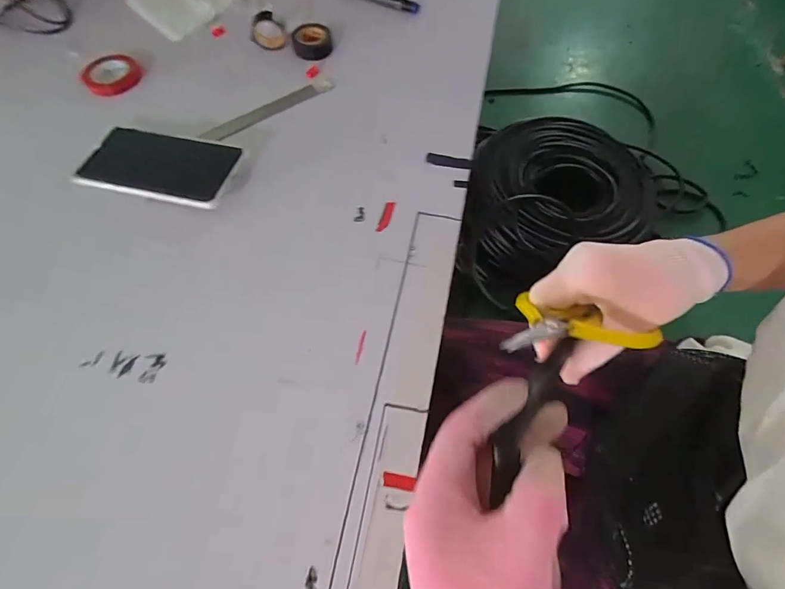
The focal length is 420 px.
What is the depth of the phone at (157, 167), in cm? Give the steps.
Edge pixels: (91, 152), (227, 179)
Real span parallel to the image plane ≈ 14.3 cm
Apparent span = sqrt((227 - 91)^2 + (179 - 152)^2) = 139 px
Distance = focal length * real span / apparent span = 420 * 14.3 / 139 = 43.2 cm
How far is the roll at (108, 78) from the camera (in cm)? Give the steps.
Edge pixels: (79, 75), (144, 74)
Real span parallel to the image plane ≈ 7.7 cm
Apparent span = sqrt((144 - 79)^2 + (75 - 74)^2) = 65 px
Distance = focal length * real span / apparent span = 420 * 7.7 / 65 = 49.8 cm
